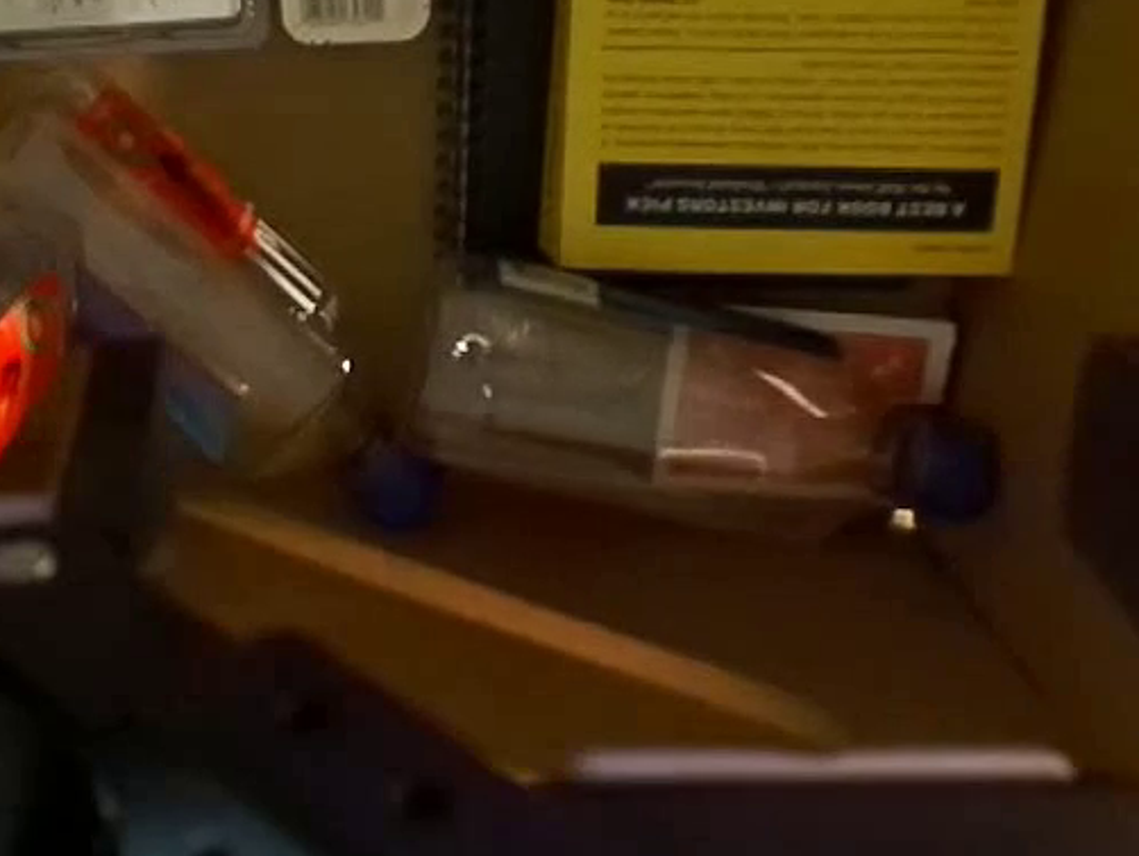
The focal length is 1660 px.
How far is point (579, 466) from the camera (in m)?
0.559
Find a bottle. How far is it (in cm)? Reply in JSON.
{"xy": [193, 266], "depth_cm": 50.0}
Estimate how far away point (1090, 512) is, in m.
0.159
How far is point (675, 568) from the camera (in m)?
0.530
